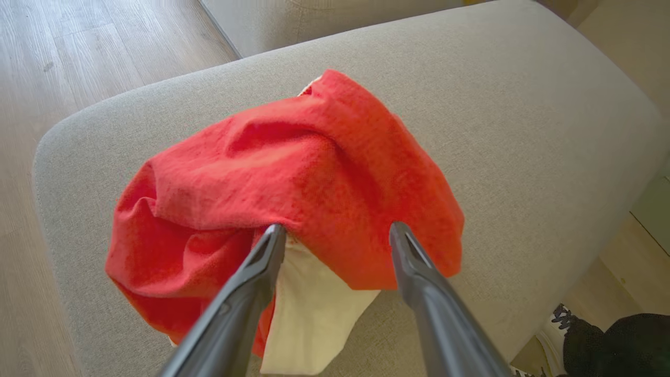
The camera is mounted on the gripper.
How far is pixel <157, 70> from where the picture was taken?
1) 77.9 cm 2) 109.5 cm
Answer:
1
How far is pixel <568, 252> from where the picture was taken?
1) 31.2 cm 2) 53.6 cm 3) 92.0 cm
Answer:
1
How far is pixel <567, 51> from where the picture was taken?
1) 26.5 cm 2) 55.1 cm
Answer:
2
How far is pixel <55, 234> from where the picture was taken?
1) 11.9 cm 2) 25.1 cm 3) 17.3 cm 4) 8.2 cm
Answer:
2
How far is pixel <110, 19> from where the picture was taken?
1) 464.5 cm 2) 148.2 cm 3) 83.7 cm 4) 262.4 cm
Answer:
3
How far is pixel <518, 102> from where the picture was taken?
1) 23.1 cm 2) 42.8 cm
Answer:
2
